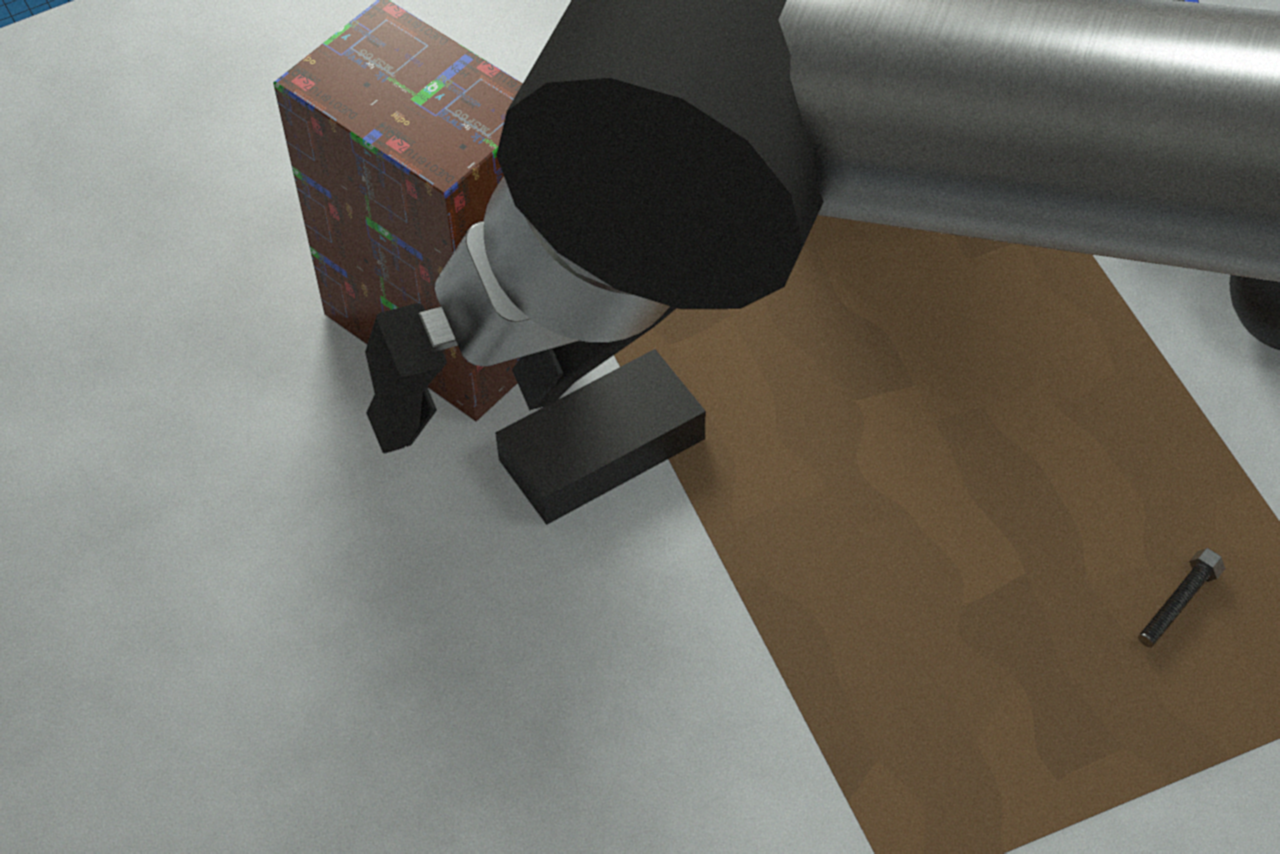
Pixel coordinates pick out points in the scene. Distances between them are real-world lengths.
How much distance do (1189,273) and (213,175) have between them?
0.488 m

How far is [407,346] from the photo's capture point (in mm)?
740

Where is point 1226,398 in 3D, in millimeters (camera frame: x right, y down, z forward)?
(273, -13, 1036)

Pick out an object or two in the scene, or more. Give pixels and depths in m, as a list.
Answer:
- bolt (1199, 574): 0.971 m

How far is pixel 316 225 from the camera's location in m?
1.011

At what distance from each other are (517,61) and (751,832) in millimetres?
454

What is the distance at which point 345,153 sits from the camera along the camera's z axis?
0.941 m

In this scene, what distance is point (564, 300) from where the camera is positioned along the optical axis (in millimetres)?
691

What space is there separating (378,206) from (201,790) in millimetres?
258

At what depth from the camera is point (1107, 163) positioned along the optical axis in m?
0.560

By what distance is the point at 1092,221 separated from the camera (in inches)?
22.48

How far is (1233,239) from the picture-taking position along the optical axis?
0.558 meters

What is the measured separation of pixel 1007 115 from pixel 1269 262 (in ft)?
0.248

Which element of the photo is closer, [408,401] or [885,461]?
[408,401]

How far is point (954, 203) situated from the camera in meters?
0.584

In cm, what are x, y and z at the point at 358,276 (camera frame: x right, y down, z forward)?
(-12.9, -6.9, 101.7)

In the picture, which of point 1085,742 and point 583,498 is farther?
point 583,498

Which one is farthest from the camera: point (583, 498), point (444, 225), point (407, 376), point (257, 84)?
point (257, 84)
